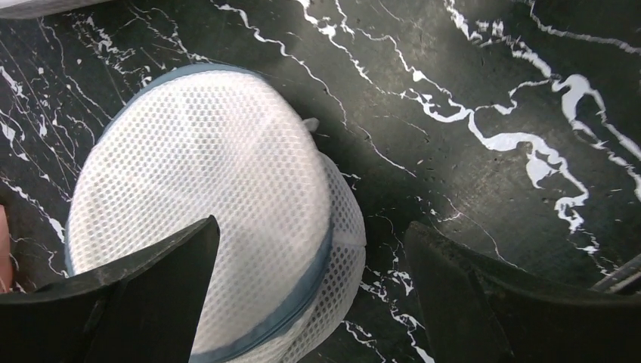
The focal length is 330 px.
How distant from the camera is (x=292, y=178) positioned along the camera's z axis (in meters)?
0.162

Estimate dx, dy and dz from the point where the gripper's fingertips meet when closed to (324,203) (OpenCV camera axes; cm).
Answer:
(0.7, -1.0, 1.1)

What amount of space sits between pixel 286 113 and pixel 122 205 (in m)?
0.109

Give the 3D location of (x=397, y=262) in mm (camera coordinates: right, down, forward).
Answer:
(61, 57, 240)

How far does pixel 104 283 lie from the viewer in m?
0.074

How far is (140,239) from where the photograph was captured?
0.598 ft

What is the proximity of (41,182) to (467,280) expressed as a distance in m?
0.400

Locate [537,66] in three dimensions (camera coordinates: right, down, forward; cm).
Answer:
(13.6, -7.2, 19.7)

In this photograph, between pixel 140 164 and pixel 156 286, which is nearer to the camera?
pixel 156 286

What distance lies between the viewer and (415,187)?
0.748 feet

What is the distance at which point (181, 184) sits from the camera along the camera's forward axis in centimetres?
18.0

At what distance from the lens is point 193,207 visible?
17.7 cm

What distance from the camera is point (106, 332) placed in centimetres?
7.0

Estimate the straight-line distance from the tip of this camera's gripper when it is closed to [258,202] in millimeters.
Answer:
33

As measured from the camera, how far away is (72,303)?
0.198 feet

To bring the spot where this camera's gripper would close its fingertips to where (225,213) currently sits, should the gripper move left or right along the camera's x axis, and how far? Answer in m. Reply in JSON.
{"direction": "left", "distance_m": 0.045}

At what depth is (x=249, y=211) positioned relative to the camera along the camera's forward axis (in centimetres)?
16.7

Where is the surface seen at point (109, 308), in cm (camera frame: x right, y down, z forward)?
(-4.5, 2.7, 7.1)

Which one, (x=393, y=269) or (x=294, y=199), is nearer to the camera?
(x=294, y=199)

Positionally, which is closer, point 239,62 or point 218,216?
point 218,216

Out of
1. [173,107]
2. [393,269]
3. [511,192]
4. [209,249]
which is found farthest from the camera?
[393,269]

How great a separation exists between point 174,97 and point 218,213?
0.237 ft

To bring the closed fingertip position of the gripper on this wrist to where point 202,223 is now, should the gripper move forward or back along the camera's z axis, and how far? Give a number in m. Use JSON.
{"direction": "back", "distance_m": 0.018}

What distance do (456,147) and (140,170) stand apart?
19.7 cm

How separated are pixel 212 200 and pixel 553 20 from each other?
223 millimetres

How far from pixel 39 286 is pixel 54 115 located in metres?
0.190

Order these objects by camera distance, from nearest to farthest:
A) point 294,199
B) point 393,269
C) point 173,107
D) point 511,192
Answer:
point 294,199
point 173,107
point 511,192
point 393,269
